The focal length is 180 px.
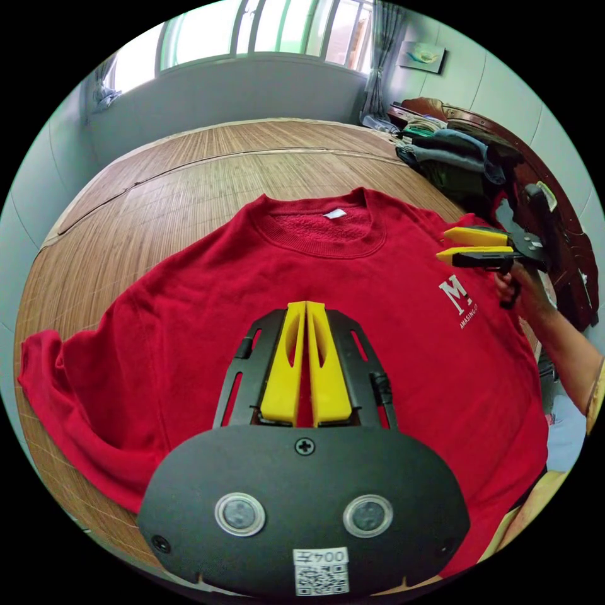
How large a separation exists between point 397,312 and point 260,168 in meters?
0.397

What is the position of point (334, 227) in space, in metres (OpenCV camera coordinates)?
(0.044, -0.115, 0.236)

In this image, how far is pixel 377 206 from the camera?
27.5 centimetres

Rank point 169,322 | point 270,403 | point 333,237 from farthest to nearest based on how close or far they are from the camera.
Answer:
point 333,237
point 169,322
point 270,403

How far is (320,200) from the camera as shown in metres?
0.261

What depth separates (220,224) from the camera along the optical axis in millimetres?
226

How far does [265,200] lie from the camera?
0.727 ft

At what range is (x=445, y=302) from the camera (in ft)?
0.680

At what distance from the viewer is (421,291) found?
0.209 m

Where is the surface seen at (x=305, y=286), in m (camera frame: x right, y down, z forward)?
(0.002, -0.023, 0.184)

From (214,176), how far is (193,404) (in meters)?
0.412

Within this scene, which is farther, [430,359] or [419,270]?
[419,270]

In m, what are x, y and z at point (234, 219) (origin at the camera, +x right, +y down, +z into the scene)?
(-0.091, -0.116, 0.206)

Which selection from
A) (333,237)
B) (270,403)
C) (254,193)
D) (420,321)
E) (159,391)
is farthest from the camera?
(254,193)

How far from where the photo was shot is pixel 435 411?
5.38 inches

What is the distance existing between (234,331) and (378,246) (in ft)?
0.711

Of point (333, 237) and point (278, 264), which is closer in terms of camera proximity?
point (278, 264)

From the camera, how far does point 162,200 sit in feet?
0.796

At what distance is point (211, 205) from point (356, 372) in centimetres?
31.8

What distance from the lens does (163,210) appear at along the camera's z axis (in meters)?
0.231

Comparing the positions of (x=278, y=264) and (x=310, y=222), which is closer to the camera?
(x=278, y=264)

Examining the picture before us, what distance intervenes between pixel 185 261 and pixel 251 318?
112mm
